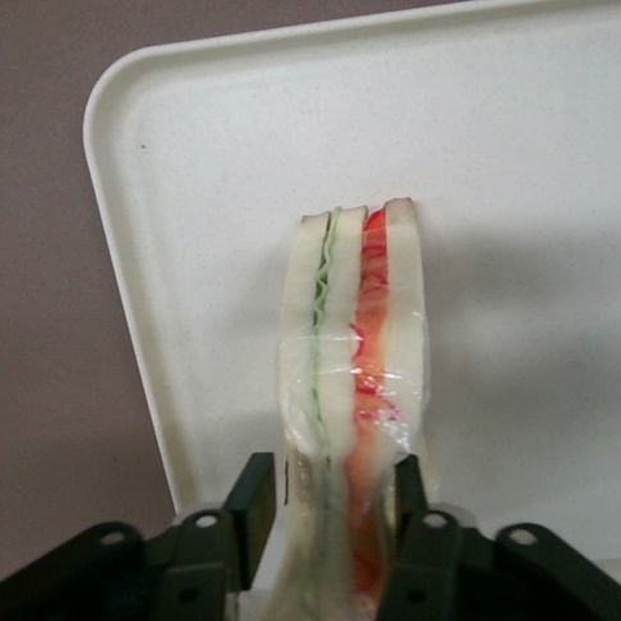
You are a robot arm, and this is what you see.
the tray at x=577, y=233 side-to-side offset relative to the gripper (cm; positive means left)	-9.6
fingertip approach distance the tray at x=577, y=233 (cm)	5.6
